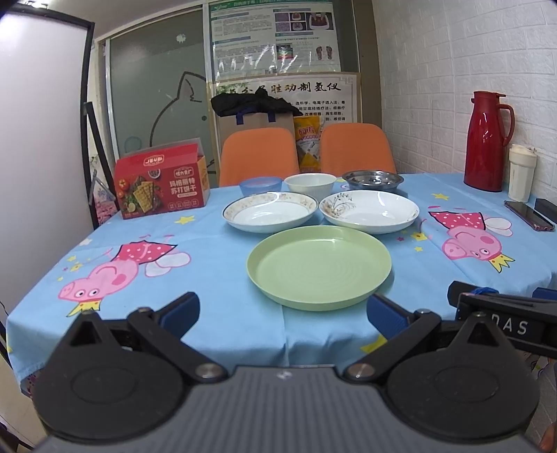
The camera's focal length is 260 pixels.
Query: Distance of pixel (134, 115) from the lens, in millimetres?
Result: Depth: 1449 millimetres.
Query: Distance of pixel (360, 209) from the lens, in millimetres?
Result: Depth: 499 millimetres.
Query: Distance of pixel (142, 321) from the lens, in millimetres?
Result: Depth: 82 millimetres.
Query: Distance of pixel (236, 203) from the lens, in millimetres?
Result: Depth: 514 millimetres.
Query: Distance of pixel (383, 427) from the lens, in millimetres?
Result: Depth: 39 millimetres.
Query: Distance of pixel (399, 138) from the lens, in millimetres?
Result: Depth: 1322 millimetres.
